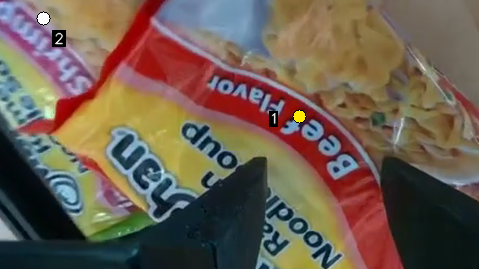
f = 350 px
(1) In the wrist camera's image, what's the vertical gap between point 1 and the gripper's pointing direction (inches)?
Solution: 0.6 inches up.
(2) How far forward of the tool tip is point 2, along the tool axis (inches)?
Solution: Around 1.4 inches.
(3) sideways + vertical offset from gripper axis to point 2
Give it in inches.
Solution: 4.0 inches to the left, then 1.7 inches up.
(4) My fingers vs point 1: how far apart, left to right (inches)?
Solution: 0.3 inches to the left.
